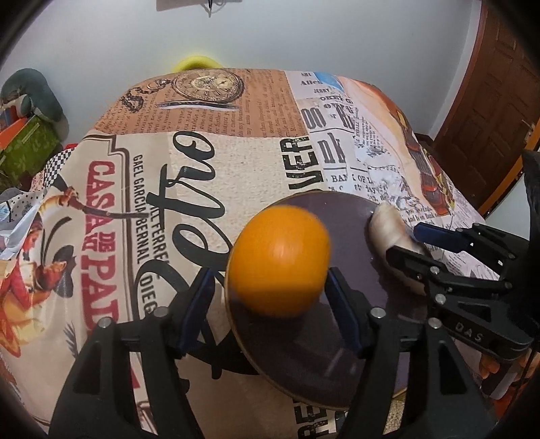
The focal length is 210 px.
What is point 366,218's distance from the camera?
195 mm

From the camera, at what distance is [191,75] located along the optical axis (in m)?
0.306

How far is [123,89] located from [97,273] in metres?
1.158

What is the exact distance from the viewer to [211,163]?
231 mm

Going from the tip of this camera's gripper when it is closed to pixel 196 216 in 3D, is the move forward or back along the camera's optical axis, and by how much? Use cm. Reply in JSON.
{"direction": "forward", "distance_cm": 5.9}

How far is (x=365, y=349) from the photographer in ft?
0.187

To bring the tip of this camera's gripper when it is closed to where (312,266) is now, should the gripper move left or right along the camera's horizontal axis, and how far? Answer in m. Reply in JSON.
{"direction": "right", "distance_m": 0.020}

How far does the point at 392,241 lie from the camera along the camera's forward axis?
16.1 centimetres

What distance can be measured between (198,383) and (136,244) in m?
0.131

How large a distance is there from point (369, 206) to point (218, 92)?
0.293 meters

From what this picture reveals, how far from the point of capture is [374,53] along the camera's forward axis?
0.876m

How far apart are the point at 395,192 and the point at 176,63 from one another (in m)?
1.119

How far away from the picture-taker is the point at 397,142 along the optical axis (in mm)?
271

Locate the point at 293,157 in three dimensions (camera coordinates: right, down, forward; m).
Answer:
(0.029, -0.077, 0.255)

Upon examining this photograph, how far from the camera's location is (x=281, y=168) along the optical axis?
0.800 feet

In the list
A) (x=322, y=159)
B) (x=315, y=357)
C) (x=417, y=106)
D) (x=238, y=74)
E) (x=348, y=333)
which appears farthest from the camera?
(x=417, y=106)

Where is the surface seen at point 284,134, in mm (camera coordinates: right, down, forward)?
(19, -117, 277)

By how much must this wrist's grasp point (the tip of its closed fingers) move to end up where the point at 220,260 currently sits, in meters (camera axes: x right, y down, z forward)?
(-0.041, 0.001, 0.036)

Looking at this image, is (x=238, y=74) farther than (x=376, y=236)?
Yes

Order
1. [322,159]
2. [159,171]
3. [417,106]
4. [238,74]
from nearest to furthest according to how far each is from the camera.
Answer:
[159,171], [322,159], [238,74], [417,106]

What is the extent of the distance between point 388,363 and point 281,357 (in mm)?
79

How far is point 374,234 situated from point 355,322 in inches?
4.85

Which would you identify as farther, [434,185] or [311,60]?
[311,60]

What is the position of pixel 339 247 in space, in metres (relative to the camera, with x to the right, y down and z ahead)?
(0.060, 0.026, 0.175)

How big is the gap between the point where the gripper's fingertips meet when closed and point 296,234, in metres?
0.043

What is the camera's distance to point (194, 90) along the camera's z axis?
28.1 cm

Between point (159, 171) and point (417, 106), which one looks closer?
point (159, 171)
